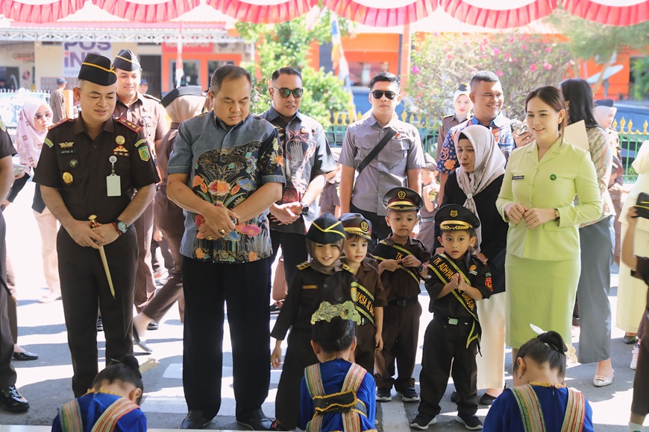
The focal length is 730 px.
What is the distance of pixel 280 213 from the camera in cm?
463

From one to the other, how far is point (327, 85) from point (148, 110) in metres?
9.58

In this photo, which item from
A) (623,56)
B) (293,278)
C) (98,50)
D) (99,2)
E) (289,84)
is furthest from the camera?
(623,56)

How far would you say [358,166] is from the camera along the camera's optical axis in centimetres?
516

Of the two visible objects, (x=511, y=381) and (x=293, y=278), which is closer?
(x=293, y=278)

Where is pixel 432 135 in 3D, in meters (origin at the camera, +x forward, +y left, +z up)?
(12.84, -1.90, 1.43)

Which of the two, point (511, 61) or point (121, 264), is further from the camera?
point (511, 61)

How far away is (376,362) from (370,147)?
1.51m

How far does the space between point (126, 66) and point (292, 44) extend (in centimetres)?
1090

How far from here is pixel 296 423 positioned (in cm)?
382

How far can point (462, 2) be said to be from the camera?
5.44m

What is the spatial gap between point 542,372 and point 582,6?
333 cm

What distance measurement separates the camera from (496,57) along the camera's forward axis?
1380 centimetres

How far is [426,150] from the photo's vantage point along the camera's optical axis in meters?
12.6

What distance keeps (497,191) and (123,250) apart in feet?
7.20

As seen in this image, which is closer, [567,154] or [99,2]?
[567,154]

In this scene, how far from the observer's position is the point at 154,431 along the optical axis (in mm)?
3637

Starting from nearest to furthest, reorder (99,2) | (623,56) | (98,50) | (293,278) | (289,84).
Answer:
(293,278)
(289,84)
(99,2)
(98,50)
(623,56)

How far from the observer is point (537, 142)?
163 inches

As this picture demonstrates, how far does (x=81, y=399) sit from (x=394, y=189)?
2.30 m

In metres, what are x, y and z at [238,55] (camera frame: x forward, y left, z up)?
(22.52, 2.66, 4.97)

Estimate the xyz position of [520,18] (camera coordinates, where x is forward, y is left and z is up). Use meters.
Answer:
(5.53, -1.49, 1.50)

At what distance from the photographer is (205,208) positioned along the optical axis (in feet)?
11.7
